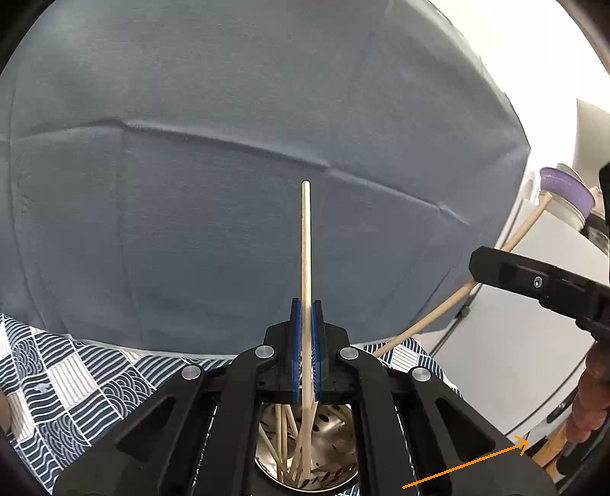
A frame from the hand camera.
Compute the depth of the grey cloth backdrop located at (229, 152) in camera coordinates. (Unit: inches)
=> approx. 7.6 inches
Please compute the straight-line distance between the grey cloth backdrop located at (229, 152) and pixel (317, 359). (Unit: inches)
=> approx. 7.4 inches
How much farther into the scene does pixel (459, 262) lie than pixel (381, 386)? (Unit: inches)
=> approx. 15.1 inches
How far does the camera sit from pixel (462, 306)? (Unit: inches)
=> approx. 24.3 inches
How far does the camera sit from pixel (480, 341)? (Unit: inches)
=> approx. 21.9 inches
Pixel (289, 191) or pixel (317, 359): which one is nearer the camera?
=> pixel (317, 359)
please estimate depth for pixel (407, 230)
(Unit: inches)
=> approx. 12.7 inches
